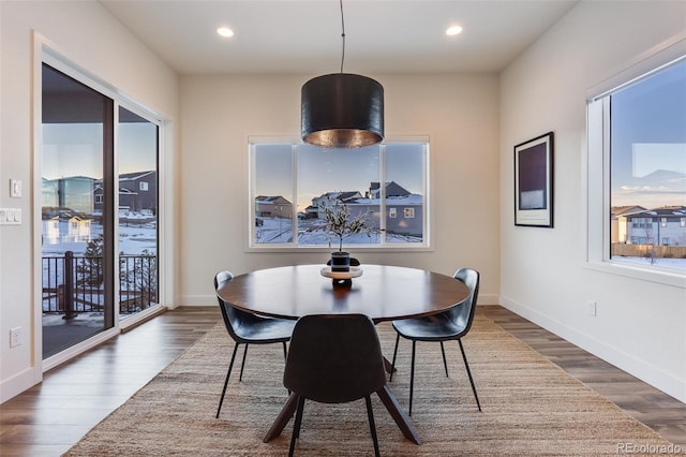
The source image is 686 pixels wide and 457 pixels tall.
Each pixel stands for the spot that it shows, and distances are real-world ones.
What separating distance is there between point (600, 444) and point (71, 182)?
4.00m

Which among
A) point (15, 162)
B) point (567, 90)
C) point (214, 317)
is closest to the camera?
point (15, 162)

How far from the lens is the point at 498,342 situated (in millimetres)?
2932

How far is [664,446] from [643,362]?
0.84 m

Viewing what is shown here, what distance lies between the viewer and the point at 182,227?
4199mm

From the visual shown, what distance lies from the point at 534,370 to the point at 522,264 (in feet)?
5.37

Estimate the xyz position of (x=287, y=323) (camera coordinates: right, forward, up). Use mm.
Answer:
(-374, 2189, -642)

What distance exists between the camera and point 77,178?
9.03 feet

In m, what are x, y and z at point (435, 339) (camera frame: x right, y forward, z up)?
(0.54, 1.88, -0.64)

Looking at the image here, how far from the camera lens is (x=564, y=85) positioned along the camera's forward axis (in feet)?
9.96

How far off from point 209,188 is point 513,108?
3888 millimetres

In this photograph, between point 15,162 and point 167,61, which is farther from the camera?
point 167,61

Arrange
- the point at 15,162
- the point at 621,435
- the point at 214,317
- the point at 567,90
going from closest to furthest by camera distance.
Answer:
the point at 621,435 < the point at 15,162 < the point at 567,90 < the point at 214,317

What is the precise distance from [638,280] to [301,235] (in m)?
3.34

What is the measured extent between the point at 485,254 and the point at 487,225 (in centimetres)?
38

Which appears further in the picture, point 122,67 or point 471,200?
point 471,200

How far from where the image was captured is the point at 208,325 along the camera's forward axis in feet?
11.3

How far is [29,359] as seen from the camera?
2.17m

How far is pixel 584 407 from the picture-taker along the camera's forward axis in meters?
1.94

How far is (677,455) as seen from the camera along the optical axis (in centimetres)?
155

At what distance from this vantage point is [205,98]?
13.7 feet

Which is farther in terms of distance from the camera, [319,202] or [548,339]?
[319,202]

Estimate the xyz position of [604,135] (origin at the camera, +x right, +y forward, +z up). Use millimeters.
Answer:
(2191, 2715, 778)
